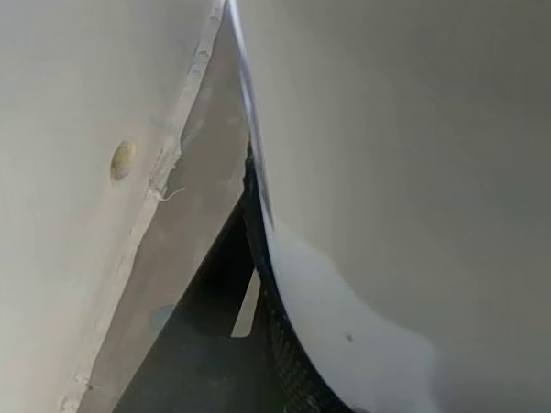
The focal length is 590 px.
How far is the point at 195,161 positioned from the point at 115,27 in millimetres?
83

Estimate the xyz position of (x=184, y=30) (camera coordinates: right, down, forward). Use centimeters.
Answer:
(-4.1, -8.1, 27.8)

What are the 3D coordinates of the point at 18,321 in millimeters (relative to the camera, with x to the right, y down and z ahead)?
(-95, 43, 237)

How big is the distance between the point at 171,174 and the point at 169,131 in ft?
0.07

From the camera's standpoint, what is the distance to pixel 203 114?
11.86 inches

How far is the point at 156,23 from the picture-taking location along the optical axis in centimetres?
25.7

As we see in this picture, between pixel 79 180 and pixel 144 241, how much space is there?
0.06 meters

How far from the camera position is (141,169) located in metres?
0.28

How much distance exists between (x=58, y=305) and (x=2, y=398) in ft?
0.13

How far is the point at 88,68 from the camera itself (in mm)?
226

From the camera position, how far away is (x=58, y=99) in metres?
0.22

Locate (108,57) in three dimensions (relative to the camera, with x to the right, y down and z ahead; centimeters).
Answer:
(-6.3, -5.7, 23.5)

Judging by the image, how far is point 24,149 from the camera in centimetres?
21.1

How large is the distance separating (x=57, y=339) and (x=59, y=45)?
123mm

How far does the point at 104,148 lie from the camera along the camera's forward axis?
9.84 inches

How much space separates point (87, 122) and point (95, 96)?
0.01 metres

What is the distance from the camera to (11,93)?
0.20 meters

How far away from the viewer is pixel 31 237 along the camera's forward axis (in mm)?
228
